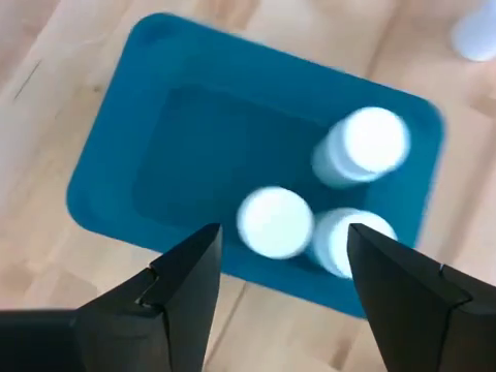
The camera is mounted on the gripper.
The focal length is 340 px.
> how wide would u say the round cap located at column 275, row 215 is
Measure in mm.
It measures about 39 millimeters.
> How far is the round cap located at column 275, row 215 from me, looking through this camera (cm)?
Maybe 17.2 centimeters.
